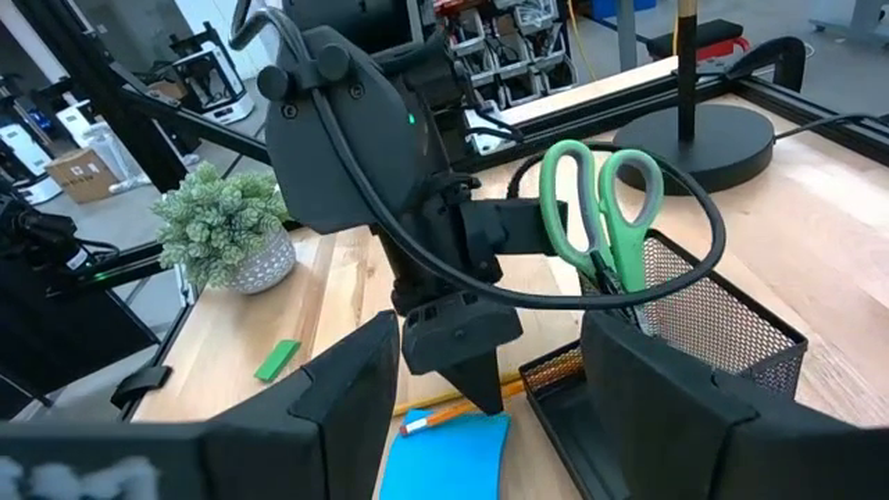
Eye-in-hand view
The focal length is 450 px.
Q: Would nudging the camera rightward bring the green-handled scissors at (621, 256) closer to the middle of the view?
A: yes
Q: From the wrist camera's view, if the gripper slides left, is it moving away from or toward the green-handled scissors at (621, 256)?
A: away from
